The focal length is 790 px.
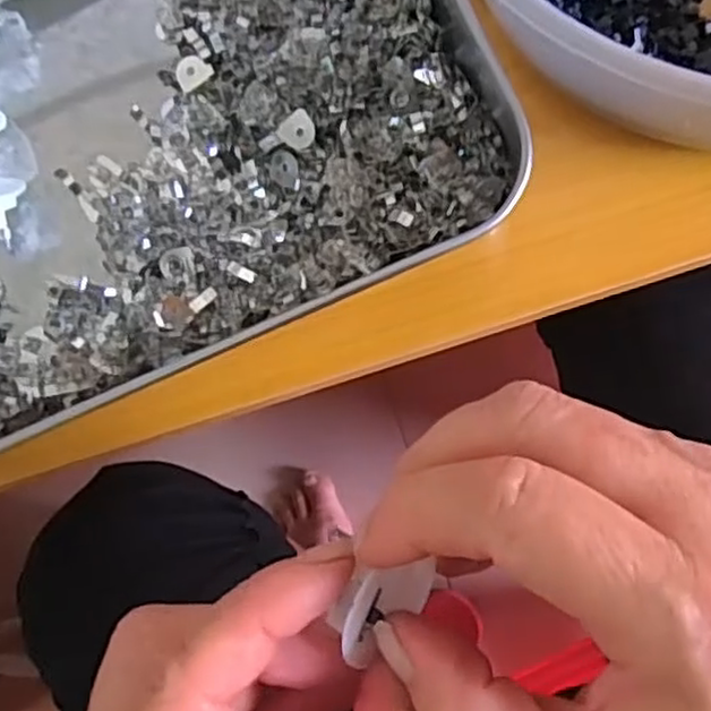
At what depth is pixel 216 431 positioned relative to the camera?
0.733 m

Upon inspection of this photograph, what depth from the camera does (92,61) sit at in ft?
1.013

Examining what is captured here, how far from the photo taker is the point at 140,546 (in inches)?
16.49

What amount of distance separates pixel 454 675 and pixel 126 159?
0.222m

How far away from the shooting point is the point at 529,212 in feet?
0.918

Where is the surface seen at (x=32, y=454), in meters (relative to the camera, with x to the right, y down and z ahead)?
(-0.117, 0.037, 0.293)

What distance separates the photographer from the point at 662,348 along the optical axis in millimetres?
348

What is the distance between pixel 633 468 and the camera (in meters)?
0.144

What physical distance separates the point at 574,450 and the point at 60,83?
254 mm

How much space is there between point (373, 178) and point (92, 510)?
23.9 cm

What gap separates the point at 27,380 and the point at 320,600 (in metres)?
0.177

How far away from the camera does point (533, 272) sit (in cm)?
28.7

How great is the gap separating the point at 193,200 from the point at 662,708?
8.80 inches

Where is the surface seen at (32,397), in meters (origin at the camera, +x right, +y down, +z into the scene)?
(-0.117, 0.017, 0.294)

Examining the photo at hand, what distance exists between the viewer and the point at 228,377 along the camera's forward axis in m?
0.286

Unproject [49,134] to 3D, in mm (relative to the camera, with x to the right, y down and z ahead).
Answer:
(-115, -82, 310)

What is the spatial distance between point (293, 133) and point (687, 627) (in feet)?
0.678

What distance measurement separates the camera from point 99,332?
287 mm
